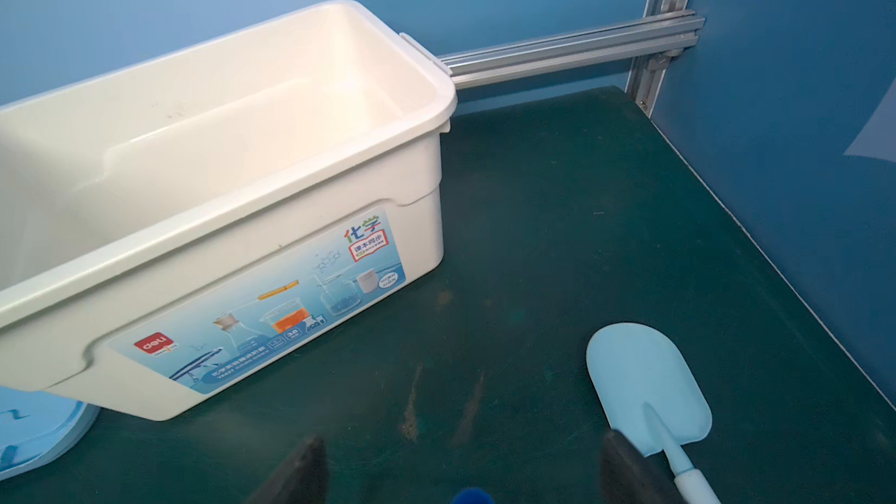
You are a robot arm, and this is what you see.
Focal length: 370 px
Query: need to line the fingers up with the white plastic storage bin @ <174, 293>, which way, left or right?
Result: left
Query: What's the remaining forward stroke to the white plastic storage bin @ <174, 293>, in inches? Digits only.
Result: 4.7
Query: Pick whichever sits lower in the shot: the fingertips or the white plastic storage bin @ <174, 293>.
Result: the fingertips
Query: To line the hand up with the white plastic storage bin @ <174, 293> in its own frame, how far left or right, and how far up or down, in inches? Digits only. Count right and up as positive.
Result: -6.4, -1.4
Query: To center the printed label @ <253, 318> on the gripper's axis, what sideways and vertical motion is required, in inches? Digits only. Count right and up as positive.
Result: -5.6, -3.1
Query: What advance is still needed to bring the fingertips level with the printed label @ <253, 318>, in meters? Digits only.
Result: 0.151
